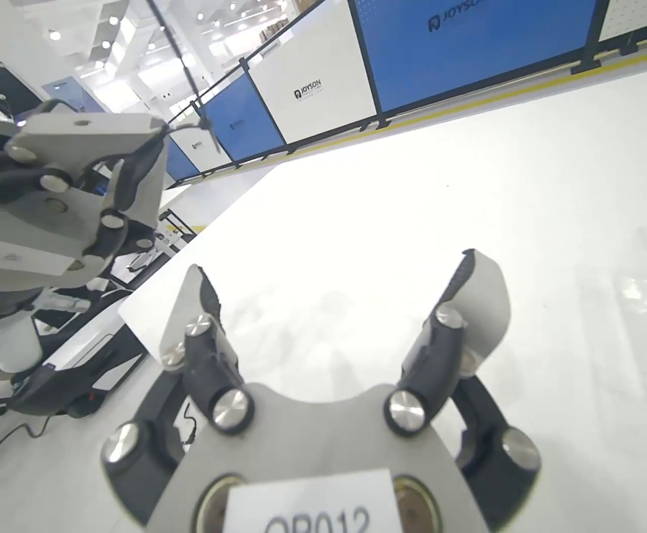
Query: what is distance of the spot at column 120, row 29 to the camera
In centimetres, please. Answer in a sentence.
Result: The depth of the spot at column 120, row 29 is 330.2 cm.
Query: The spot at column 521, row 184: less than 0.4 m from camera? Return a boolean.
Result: true
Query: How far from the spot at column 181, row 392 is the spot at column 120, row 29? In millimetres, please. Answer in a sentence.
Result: The straight-line distance between the spot at column 120, row 29 and the spot at column 181, row 392 is 5638 mm.
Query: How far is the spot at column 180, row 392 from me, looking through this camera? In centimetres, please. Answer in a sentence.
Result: Looking through the camera, the spot at column 180, row 392 is about 7.4 cm away.
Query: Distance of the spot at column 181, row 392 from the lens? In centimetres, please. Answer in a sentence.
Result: The range from the camera to the spot at column 181, row 392 is 7.4 cm.
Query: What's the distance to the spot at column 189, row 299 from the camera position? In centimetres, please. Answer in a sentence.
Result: From where the picture was taken, the spot at column 189, row 299 is about 9.1 cm away.
